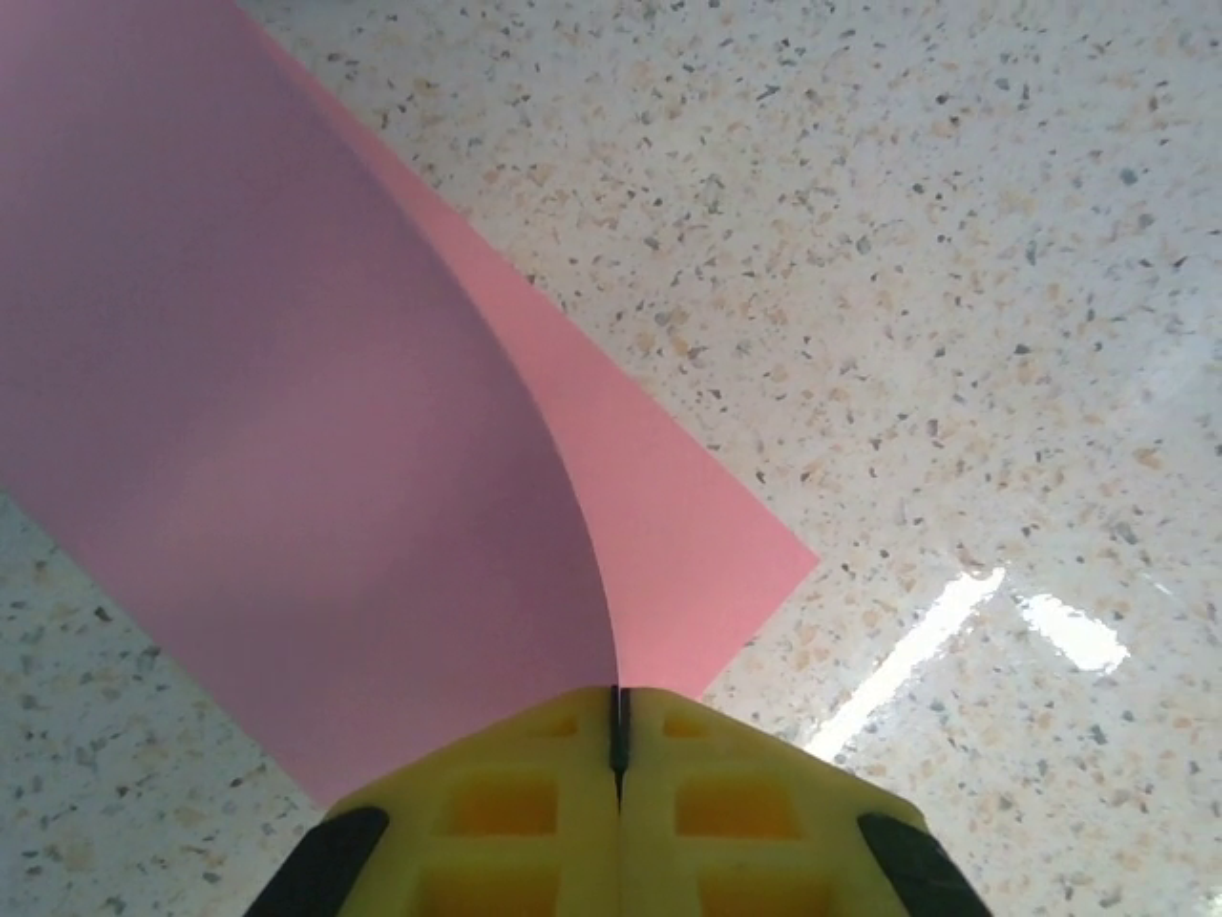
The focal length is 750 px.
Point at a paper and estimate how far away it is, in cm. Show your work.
Pixel: (270, 425)
Edges: (115, 596), (468, 228)
Apparent size = √((468 − 115)² + (596 − 228)²) = 510 px
Real size ≈ 9.8 cm
Depth = focal length × real size / apparent size = 750 × 9.8 / 510 = 14.4 cm
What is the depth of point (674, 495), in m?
0.148
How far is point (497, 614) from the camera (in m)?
0.143
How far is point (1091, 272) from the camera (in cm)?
15.8
